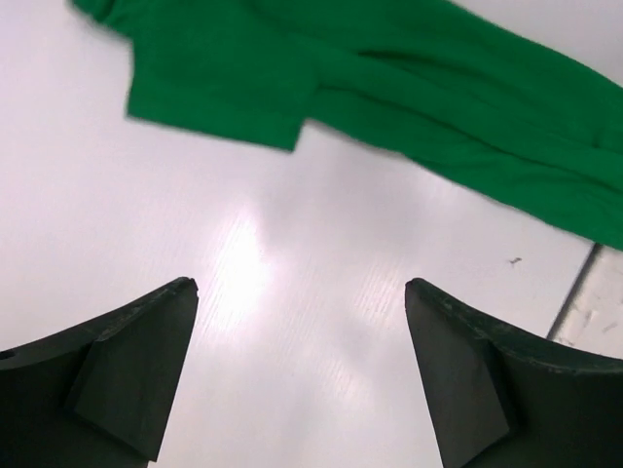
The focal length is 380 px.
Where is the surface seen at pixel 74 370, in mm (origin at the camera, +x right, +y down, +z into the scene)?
(-48, 26, 75)

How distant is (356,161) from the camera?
37.9cm

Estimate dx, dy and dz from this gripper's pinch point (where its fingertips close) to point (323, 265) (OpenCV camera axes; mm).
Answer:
(15, 10, 240)

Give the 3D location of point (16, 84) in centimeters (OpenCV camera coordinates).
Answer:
(-27.8, -14.4, 35.1)

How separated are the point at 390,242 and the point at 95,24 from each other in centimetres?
34.8

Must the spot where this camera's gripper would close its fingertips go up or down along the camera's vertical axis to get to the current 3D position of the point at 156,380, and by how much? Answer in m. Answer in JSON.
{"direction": "down", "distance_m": 0.025}

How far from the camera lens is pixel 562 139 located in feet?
1.229

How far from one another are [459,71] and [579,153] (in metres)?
0.147

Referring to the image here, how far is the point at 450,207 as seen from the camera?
1.279 feet

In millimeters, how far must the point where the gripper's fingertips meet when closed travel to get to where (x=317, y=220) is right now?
237

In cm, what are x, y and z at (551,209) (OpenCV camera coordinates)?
(24.2, -3.1, 38.5)

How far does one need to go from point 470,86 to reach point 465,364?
34.8 cm

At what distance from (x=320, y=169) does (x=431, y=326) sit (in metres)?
0.282

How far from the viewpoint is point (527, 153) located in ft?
1.223

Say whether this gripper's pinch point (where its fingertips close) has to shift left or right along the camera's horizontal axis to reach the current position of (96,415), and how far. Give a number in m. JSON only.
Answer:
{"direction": "left", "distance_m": 0.041}

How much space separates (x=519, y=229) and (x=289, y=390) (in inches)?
11.64

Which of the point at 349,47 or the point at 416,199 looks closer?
the point at 349,47

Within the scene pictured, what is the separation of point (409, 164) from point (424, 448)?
12.28 inches

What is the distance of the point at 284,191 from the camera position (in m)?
0.379

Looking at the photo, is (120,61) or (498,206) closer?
(120,61)

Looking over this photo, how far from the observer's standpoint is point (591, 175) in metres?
0.378

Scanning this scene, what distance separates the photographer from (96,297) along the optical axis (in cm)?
38.2

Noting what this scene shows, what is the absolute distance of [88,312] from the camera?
38.3 centimetres

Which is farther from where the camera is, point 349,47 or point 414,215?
point 414,215

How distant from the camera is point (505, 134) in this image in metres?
0.368
